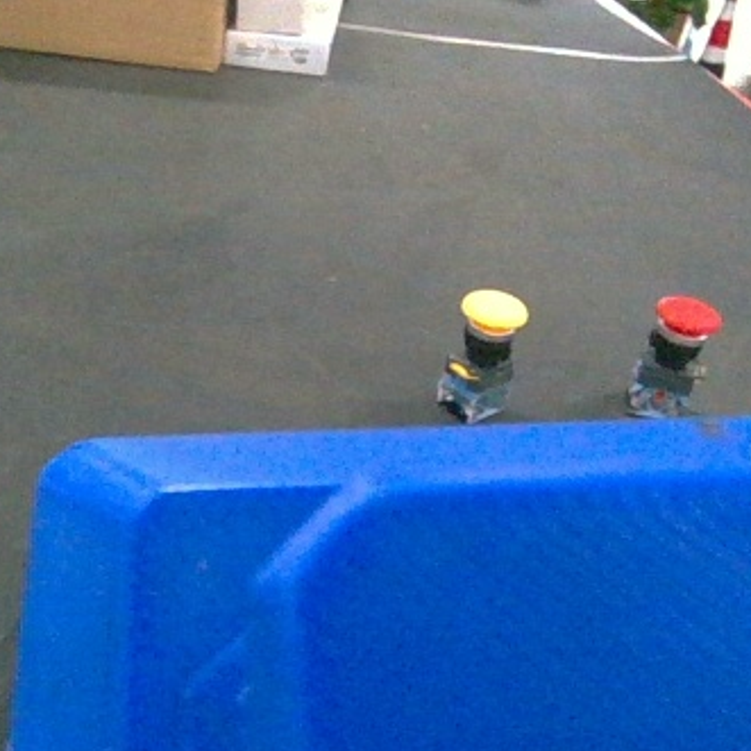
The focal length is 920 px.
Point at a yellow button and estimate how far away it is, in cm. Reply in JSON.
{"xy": [495, 314], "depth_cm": 54.8}
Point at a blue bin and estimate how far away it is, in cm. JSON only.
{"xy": [586, 643], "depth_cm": 6.4}
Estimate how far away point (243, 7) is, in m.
1.212
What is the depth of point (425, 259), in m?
0.793
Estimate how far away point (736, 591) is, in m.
0.067
